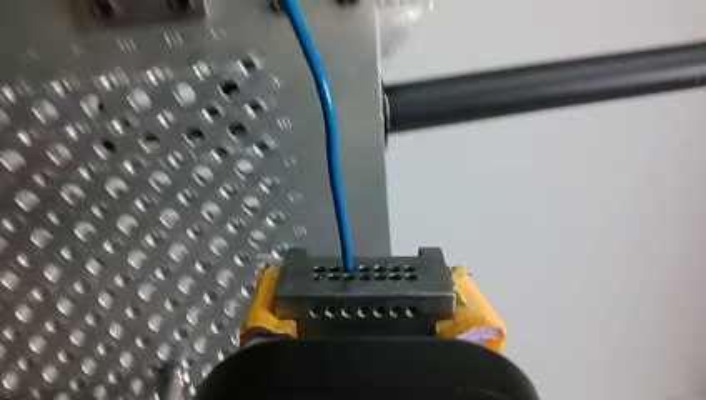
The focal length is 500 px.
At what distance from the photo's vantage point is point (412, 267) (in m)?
0.12

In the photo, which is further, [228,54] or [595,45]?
[595,45]

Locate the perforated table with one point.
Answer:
(125, 207)

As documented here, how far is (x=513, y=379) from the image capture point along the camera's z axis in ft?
0.26

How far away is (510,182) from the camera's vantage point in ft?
1.12

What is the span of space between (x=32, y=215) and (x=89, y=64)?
3.06 inches

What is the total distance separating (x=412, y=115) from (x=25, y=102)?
0.19 meters

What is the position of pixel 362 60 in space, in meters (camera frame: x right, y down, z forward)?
(0.003, -0.072, 0.237)

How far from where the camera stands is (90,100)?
0.729ft

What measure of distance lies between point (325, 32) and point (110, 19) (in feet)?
0.30

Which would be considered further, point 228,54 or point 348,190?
point 348,190

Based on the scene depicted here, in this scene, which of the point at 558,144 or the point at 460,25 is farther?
the point at 558,144

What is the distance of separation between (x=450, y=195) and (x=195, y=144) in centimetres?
17.2

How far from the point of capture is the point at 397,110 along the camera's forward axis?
279mm

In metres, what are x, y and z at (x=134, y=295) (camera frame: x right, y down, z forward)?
(-0.115, 0.042, 0.262)

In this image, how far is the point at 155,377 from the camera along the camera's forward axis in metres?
0.28

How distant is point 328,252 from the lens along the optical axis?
274 mm

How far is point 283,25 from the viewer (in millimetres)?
225

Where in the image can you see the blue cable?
(328, 150)
